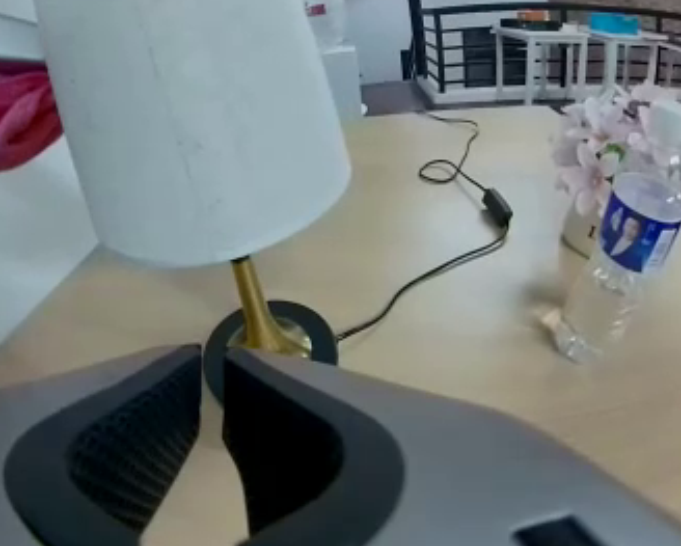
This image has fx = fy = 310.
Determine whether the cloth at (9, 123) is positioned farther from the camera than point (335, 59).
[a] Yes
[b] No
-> b
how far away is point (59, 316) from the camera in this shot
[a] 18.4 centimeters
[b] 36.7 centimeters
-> b
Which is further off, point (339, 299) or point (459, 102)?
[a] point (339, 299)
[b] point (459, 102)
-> b
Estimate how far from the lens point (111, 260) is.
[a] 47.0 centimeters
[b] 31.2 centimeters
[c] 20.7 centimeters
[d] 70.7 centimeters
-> a
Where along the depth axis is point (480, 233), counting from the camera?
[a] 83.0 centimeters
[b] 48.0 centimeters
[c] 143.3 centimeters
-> b
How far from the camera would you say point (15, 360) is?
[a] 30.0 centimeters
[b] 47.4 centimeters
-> a
